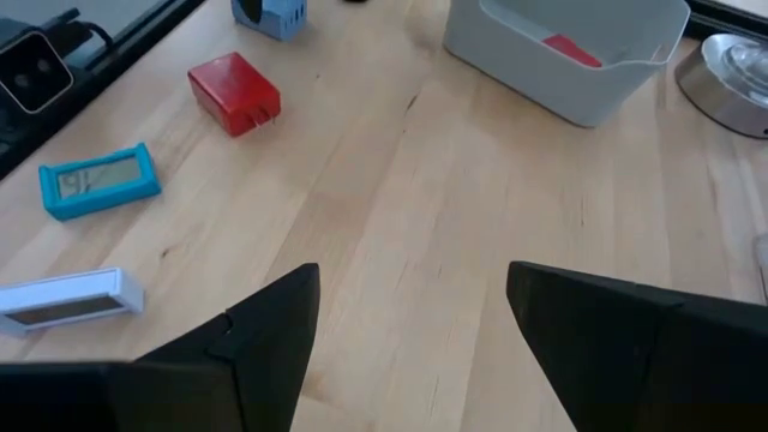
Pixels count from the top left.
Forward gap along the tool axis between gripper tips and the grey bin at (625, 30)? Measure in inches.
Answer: Approximately 13.9 in.
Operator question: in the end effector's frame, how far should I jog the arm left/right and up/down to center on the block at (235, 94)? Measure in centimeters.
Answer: 12.0 cm to the left and 3.8 cm up.
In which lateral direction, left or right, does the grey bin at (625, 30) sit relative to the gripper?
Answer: Right.
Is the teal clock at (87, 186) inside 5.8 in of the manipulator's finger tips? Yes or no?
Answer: No.
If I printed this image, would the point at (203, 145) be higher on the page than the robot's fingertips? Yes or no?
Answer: Yes.
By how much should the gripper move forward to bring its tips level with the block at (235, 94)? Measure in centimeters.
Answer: Approximately 20.8 cm.
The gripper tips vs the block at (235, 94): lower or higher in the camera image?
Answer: Lower.
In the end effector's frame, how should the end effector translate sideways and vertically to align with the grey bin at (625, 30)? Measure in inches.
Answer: 9.6 in to the right and 3.7 in up.
